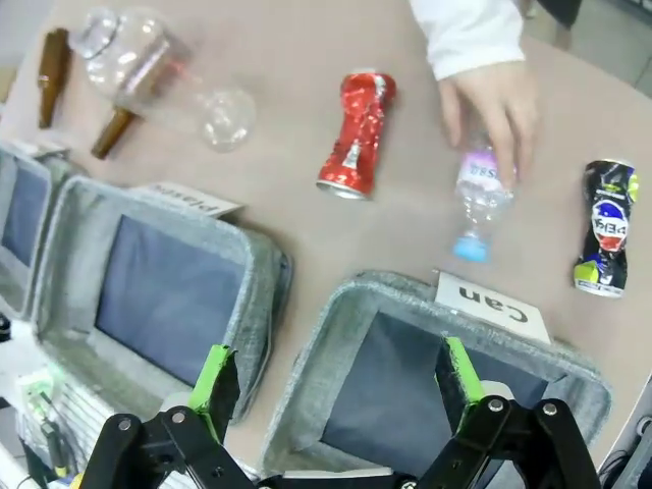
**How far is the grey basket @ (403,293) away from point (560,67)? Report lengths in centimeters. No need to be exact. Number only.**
32

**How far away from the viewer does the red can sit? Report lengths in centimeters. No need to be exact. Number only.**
34

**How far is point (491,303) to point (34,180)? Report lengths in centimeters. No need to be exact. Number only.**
71

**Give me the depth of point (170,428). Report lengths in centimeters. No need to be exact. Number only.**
8

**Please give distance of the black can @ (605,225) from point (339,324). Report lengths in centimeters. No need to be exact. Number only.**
28

